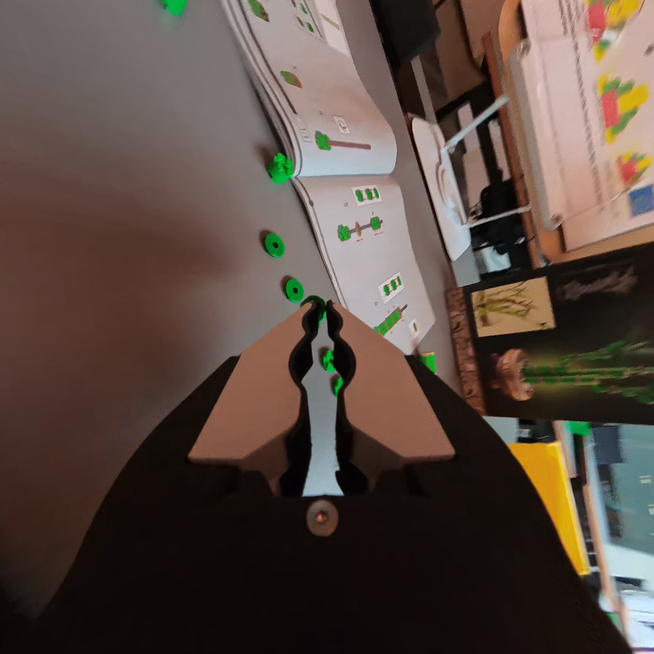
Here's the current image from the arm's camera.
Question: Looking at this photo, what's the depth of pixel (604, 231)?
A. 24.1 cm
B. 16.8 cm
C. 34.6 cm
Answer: C. 34.6 cm

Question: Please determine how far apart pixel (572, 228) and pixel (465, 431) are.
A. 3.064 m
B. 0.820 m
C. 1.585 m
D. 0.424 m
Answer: D. 0.424 m

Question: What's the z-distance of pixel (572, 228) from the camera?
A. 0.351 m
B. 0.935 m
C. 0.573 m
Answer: A. 0.351 m

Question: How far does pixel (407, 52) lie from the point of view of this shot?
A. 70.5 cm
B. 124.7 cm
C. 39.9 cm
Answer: C. 39.9 cm

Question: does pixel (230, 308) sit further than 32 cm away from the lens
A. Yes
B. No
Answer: B. No

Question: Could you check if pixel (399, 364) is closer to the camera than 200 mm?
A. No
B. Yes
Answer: B. Yes

